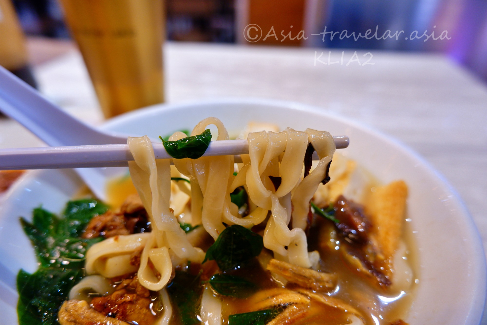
### How far into the scene is the leafy green vegetable in soup at <55, 259>, counting from the camera?
Approximately 120 mm

